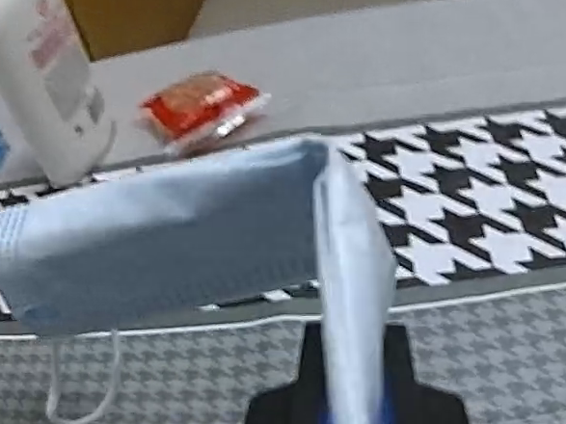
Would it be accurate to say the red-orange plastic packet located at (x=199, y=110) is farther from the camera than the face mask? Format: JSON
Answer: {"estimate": "yes"}
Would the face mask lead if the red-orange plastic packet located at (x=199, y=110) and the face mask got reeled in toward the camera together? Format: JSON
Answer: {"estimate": "yes"}
